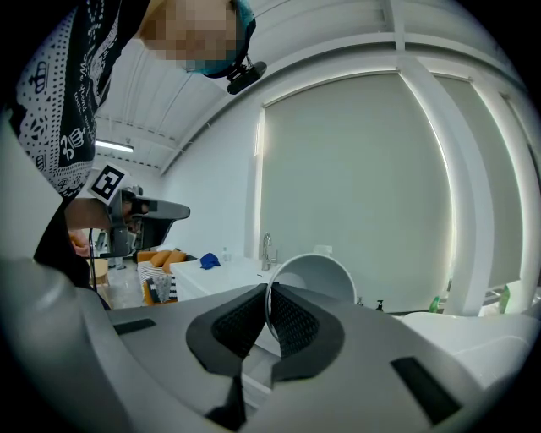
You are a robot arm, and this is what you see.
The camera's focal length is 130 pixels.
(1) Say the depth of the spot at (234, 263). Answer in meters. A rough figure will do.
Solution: about 1.00 meters
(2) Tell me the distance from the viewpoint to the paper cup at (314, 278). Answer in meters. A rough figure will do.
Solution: about 0.12 meters
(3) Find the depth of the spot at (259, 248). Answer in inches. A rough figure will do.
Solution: about 46 inches
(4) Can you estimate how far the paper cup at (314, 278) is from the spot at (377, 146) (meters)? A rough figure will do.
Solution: about 1.11 meters
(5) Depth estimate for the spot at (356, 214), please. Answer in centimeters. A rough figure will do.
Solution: about 77 centimeters
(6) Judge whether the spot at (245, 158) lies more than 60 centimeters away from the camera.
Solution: yep
